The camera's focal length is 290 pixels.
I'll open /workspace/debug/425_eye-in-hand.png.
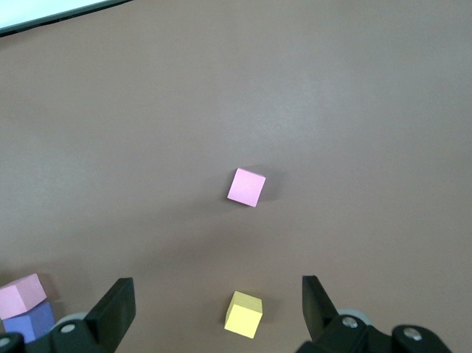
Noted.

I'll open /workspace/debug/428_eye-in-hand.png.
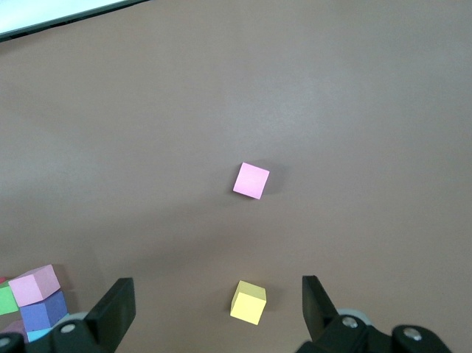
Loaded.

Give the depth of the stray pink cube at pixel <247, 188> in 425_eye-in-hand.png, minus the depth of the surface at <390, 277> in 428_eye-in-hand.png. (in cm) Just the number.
-9.9
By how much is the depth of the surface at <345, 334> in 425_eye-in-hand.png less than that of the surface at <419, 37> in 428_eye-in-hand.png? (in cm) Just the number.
51.1
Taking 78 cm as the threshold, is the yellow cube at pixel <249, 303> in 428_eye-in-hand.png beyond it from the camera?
no
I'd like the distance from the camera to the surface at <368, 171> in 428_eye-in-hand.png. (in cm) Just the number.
64.0
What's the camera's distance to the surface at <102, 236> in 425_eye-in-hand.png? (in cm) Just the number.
63.9
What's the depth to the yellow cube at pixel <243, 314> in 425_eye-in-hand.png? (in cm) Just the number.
58.4
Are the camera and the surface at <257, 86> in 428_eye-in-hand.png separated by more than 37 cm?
yes
